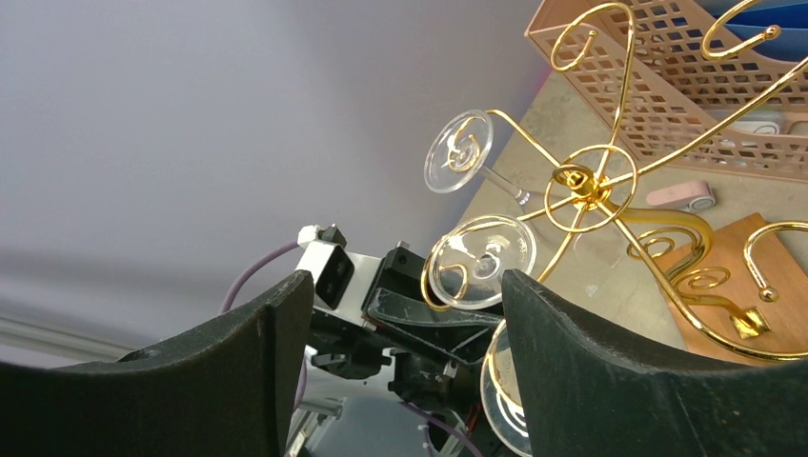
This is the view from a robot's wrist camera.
To grasp the peach perforated organizer seen at (675, 99), the jaws have to slide right.
The along-axis distance from the fingertips to the peach perforated organizer seen at (675, 99) works out to 29 cm.
